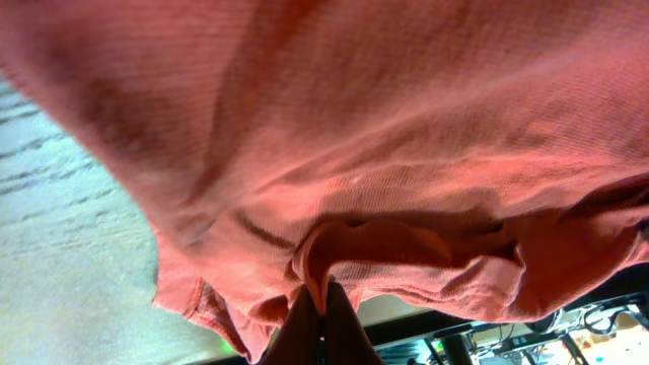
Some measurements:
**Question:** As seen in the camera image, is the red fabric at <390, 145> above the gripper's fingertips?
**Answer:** yes

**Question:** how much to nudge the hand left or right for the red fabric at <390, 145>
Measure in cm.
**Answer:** right 1.6

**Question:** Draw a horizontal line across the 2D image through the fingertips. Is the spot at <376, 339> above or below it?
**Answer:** below

